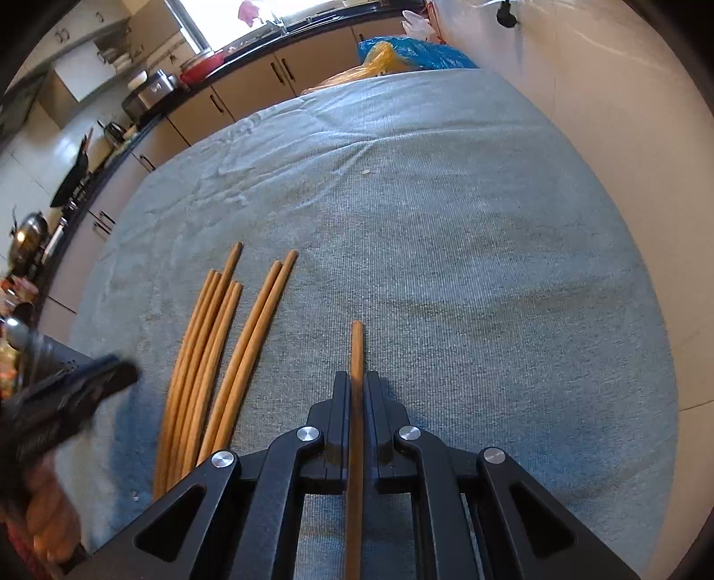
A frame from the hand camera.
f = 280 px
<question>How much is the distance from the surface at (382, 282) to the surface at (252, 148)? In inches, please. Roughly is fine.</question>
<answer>Approximately 10 in.</answer>
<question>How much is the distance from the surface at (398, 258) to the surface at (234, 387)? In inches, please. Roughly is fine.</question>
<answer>Approximately 5 in.</answer>
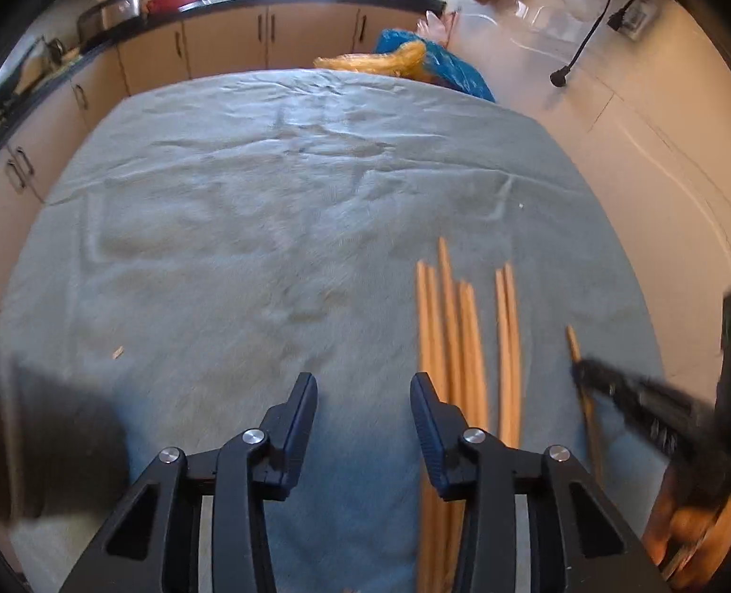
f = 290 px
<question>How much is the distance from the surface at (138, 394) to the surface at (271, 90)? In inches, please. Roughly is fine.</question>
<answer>Approximately 13 in.</answer>
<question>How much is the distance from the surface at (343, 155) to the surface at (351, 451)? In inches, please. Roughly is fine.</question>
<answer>Approximately 9 in.</answer>
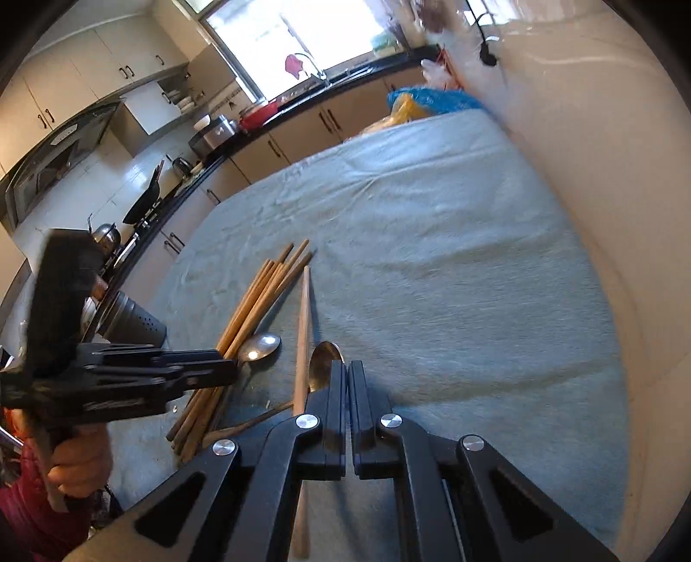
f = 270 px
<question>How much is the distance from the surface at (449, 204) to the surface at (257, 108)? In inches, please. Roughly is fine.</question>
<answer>Approximately 73 in.</answer>
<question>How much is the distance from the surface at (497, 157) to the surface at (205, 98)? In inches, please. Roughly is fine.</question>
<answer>Approximately 93 in.</answer>
